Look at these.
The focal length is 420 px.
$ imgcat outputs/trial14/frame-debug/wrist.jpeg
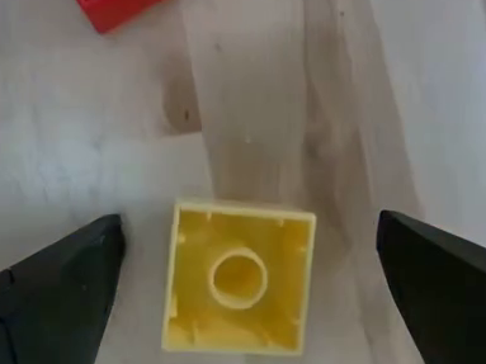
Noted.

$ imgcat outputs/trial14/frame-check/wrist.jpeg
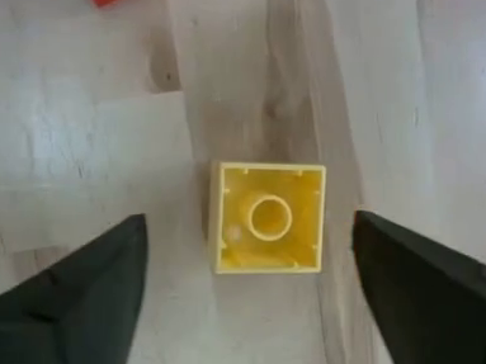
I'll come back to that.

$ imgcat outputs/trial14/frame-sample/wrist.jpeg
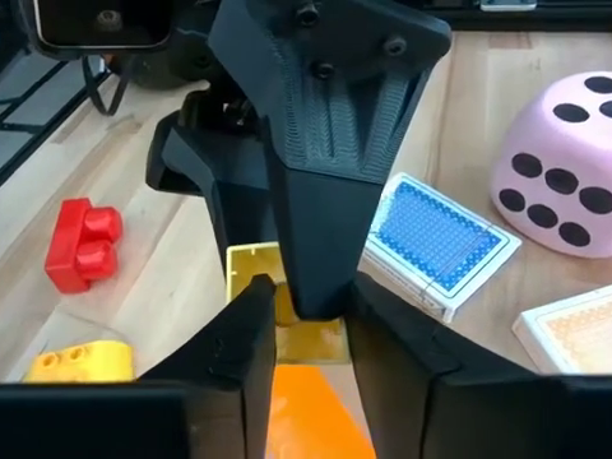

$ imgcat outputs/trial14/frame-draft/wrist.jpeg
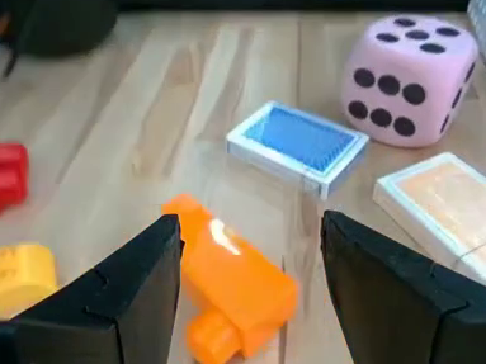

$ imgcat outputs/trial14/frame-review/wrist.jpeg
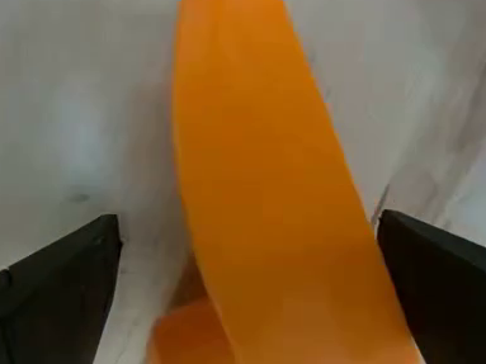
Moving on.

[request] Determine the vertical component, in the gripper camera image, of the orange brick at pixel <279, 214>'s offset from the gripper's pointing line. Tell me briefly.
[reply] Estimate: 0.016m up.
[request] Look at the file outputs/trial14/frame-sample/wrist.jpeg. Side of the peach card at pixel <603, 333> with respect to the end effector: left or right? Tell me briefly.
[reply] Right, judging by the image.
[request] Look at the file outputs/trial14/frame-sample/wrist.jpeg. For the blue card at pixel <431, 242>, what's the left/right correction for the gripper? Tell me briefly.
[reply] It comes to 0.083m to the right.
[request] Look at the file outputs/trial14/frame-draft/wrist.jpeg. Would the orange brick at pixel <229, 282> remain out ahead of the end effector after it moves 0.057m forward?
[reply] yep
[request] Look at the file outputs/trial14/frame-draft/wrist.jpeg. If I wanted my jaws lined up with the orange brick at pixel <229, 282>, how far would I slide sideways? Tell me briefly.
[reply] Estimate: 0.006m to the left.
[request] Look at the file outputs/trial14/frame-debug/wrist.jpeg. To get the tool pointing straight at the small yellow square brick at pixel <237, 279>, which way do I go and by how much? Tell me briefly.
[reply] 0.006m to the left and 0.003m down.
